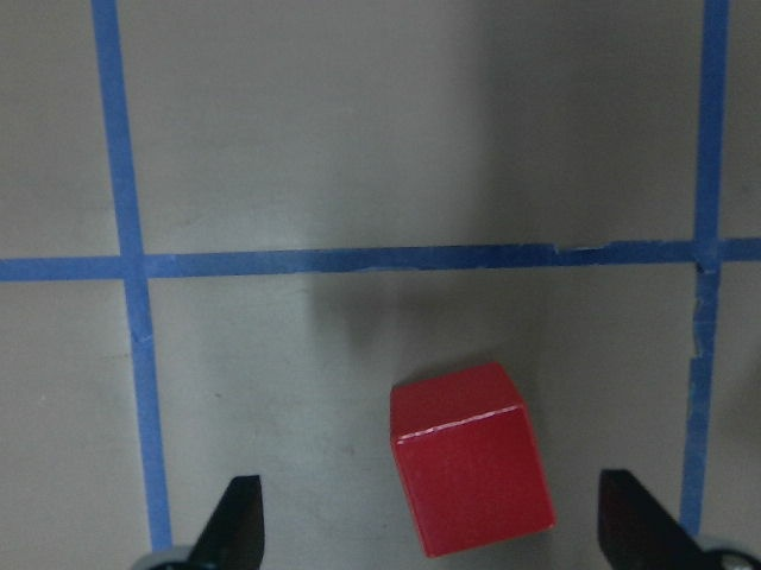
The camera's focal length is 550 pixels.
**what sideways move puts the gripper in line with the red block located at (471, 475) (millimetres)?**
Maybe 18 mm right.

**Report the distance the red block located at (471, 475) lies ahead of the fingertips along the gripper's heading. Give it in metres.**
0.031 m more.

